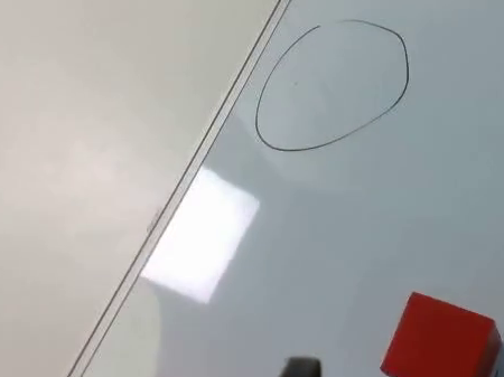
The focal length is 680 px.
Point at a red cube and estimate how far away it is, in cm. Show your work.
Location: (445, 348)
Edges: (395, 332), (491, 371)
Span in the image = sqrt((491 - 395)^2 + (371 - 332)^2) = 104 px
Physical span: about 6.1 cm
Depth = focal length * physical span / span in the image = 680 * 6.1 / 104 = 39.9 cm
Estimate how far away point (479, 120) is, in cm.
49.4
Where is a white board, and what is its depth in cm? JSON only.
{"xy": [467, 138], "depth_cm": 49.0}
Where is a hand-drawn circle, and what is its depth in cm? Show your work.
Location: (339, 77)
Edges: (256, 119), (404, 45)
Span in the image = sqrt((404 - 256)^2 + (119 - 45)^2) = 165 px
Physical span: about 13.5 cm
Depth = focal length * physical span / span in the image = 680 * 13.5 / 165 = 55.6 cm
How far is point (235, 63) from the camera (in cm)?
61.0
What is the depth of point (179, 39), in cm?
64.9
